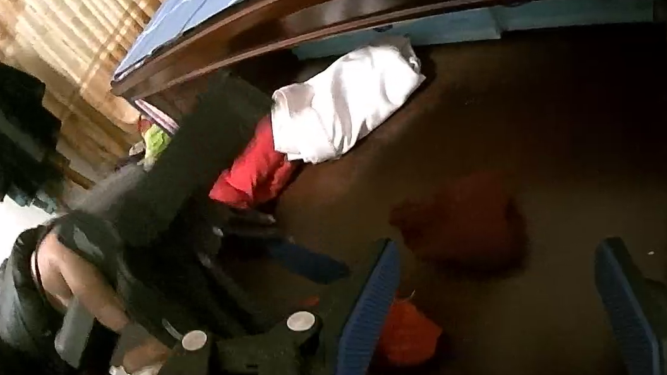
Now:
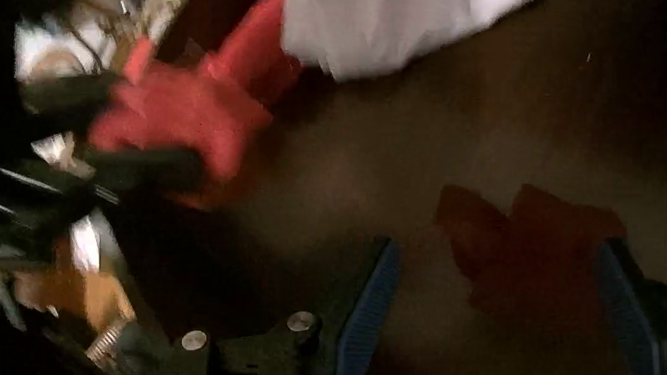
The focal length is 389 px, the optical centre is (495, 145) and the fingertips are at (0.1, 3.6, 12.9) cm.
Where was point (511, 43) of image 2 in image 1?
[420, 110]
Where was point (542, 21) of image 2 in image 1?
[436, 91]
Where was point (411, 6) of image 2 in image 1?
[351, 105]
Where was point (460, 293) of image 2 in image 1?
[412, 258]
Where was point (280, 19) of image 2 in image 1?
[270, 133]
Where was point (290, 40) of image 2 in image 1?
[280, 142]
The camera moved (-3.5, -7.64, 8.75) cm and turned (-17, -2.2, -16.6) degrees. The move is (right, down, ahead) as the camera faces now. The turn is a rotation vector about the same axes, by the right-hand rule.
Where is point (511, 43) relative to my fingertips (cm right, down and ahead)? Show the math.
Match in image 1: (420, 110)
Lens distortion: small
Without the rotation = (420, 110) rotated by (17, 2.2, 16.6) degrees = (461, -31)
Shift in y = -31 - 43 = -74 px
Pixels from centre = -31 - 145 = -176 px
Depth = (focal length * move down - pixels from centre * move ahead) / shift = (389 * (-7.64) - (-176) * 8.75) / (-74) = (-2971.96 - (-1540)) / (-74) = -1431.96 / (-74) = 19.4 cm
Right of the camera = (x - centre x) * depth / focal length = (511 - 495) * 19.4 / 389 = 0.8 cm
Down from the camera = (y - centre y) * depth / focal length = (43 - 145) * 19.4 / 389 = -5.1 cm
Offset = (right, down, depth) - fingertips = (0.8, -5.1, 19.4) - (0.1, 3.6, 12.9) = (0.7, -8.7, 6.5) cm
If I closed now, would that point be between the fingertips? no
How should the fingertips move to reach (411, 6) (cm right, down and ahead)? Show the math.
Match in image 1: (351, 105)
Lens distortion: small
Without the rotation = (351, 105) rotated by (17, 2.2, 16.6) degrees = (391, -58)
Shift in y = -58 - 6 = -64 px
Pixels from centre = -58 - 145 = -203 px
Depth = (focal length * move down - pixels from centre * move ahead) / shift = (389 * (-7.64) - (-203) * 8.75) / (-64) = (-2971.96 - (-1776.25)) / (-64) = -1195.71 / (-64) = 18.7 cm
Right of the camera ~ -4.3 cm
Down from the camera ~ -7.0 cm
Offset = (right, down, depth) - fingertips = (-4.3, -7.0, 18.7) - (0.1, 3.6, 12.9) = (-4.4, -10.6, 5.8) cm
If I closed now, would that point be between the fingertips? no
